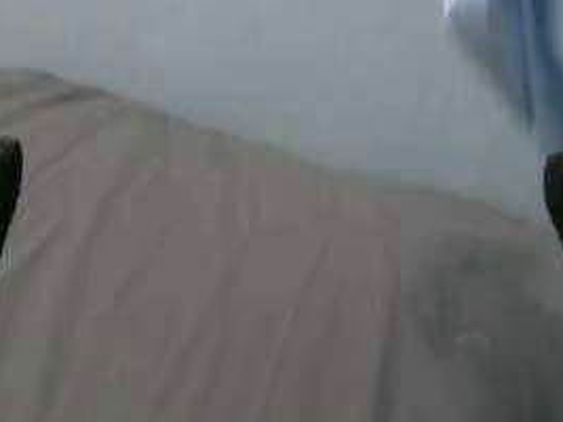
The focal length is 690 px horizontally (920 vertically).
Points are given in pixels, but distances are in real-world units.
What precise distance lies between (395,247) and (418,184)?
17.9cm

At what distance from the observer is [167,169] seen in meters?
0.638

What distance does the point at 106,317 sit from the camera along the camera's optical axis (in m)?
0.476

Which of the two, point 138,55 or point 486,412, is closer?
point 486,412

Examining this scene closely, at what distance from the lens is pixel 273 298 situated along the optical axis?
20.41 inches

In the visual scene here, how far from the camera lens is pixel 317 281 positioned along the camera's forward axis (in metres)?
0.541

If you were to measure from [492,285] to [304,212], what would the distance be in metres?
0.162

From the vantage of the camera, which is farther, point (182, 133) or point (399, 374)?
point (182, 133)

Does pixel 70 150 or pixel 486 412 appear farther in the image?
pixel 70 150

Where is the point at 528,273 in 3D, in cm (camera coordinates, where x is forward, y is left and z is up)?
(59.5, -20.6, -3.9)

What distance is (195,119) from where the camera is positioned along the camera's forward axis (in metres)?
0.796

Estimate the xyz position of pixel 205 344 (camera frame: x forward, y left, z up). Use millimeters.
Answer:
(472, 53, -69)

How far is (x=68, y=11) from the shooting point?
31.67 inches

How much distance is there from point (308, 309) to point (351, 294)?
0.126 feet

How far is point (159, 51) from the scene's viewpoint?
0.790m

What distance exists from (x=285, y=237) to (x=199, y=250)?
0.077 meters

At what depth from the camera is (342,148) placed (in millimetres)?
767

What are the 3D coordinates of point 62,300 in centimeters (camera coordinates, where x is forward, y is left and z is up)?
(48.0, 15.7, -4.8)

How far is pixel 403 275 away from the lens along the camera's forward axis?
0.564 metres

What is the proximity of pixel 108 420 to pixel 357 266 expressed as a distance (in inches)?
9.24

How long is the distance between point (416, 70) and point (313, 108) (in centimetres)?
11.5
